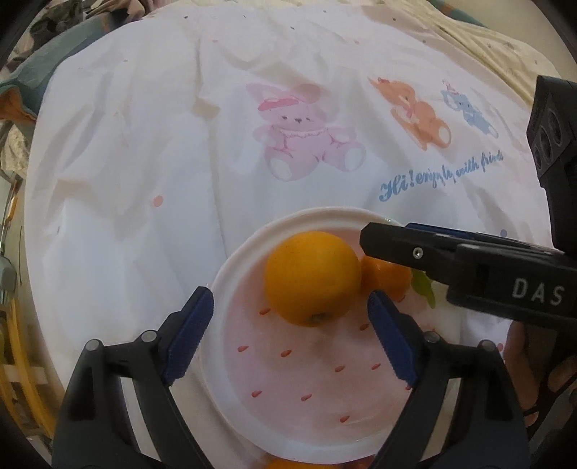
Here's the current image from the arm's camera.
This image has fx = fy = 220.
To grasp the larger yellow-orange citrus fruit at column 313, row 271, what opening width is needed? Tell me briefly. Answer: Close to 5.8 cm.
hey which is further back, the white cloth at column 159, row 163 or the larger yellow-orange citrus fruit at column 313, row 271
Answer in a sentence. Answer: The white cloth is the farther one.
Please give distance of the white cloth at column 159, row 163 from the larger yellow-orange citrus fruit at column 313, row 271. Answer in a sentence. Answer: The distance is about 17.2 cm.
